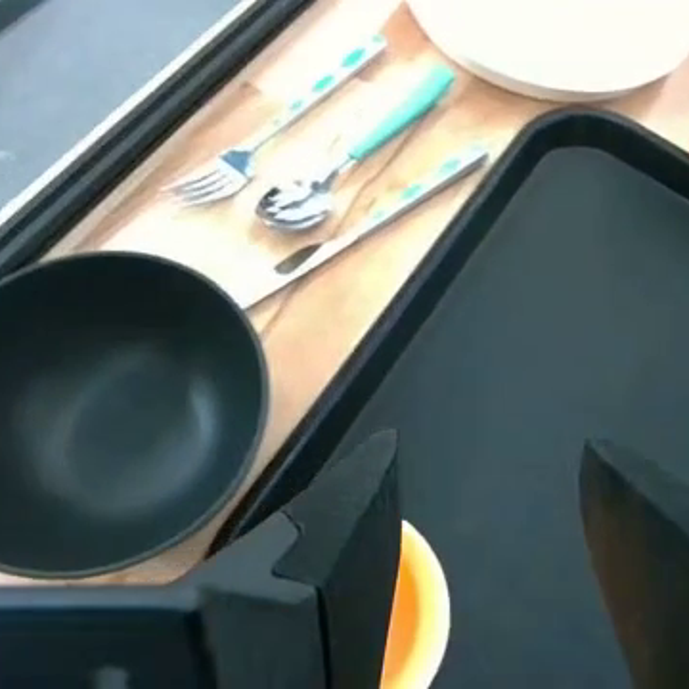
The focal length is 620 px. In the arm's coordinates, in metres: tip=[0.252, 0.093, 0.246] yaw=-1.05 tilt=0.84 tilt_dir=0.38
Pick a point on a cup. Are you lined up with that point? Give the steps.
Cup: at (416, 601)
Spot straight below the gripper: (381, 607)
Gap right in the image ≈ 0.010 m
Gap up in the image ≈ -0.005 m
Image right, in the arm's axes = (cos(yaw), sin(yaw)) = (cos(-1.05), sin(-1.05)) = (0.498, -0.867)
Image up, in the arm's axes = (-sin(yaw), cos(yaw)) = (0.867, 0.498)
Move = gap right · image right + gap up · image up = 0.010 · (0.498, -0.867) + (-0.005) · (0.867, 0.498) = (0.001, -0.011) m
New position = tip + move = (0.252, 0.093) + (0.001, -0.011) = (0.253, 0.082) m
Distance to move = √(0.001² + (-0.011)²) = 0.011 m
Lined up (within 0.02 m)? 0.011 < 0.02, so yes
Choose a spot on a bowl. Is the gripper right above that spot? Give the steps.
Bowl: at (87, 439)
Spot straight below the gripper: (381, 607)
Gap right in the image ≈ -0.169 m
Gap up in the image ≈ 0.081 m
Image right, in the arm's axes = (cos(yaw), sin(yaw)) = (cos(-1.05), sin(-1.05)) = (0.498, -0.867)
Image up, in the arm's axes = (-sin(yaw), cos(yaw)) = (0.867, 0.498)
Move = gap right · image right + gap up · image up = -0.169 · (0.498, -0.867) + 0.081 · (0.867, 0.498) = (-0.014, 0.187) m
New position = tip + move = (0.252, 0.093) + (-0.014, 0.187) = (0.238, 0.280) m
Distance to move = √((-0.014)² + 0.187²) = 0.188 m
Lined up (within 0.02 m)? 0.188 ≥ 0.02, so no
